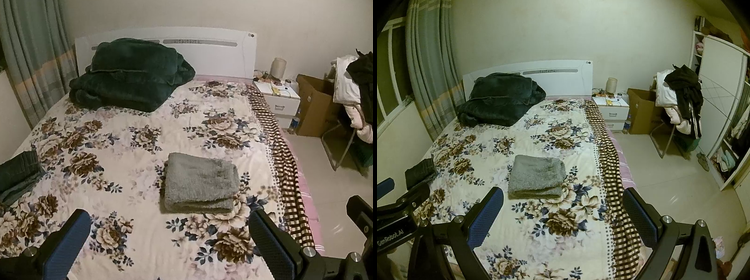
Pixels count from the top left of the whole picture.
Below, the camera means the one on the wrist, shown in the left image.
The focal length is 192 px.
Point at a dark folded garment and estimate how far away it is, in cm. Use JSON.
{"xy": [15, 172], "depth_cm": 75.5}
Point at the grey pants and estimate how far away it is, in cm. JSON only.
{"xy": [200, 183], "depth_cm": 74.4}
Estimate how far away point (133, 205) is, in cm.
77.2
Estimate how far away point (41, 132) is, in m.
1.136
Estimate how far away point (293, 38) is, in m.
1.402
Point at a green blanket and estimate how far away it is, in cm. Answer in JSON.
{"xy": [133, 77], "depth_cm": 130.0}
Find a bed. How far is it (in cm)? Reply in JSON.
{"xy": [136, 271], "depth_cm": 58.3}
